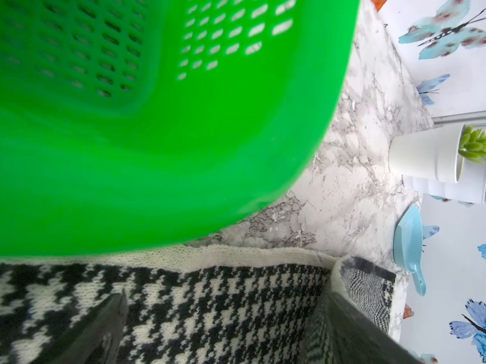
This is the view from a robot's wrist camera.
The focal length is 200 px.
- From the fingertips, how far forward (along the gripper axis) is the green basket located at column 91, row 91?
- 2.2 in
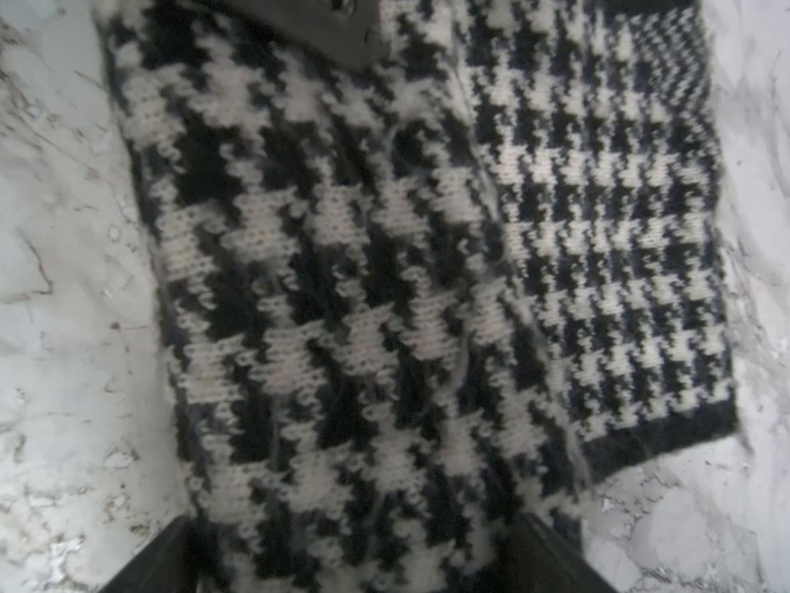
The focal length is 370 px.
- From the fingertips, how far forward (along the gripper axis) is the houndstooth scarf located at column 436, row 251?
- 1.3 in
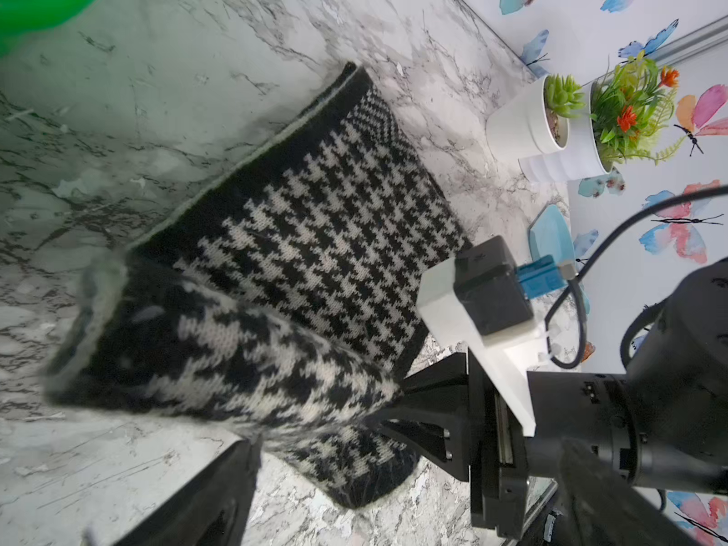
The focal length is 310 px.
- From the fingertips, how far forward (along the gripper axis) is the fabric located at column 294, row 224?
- 6.2 in
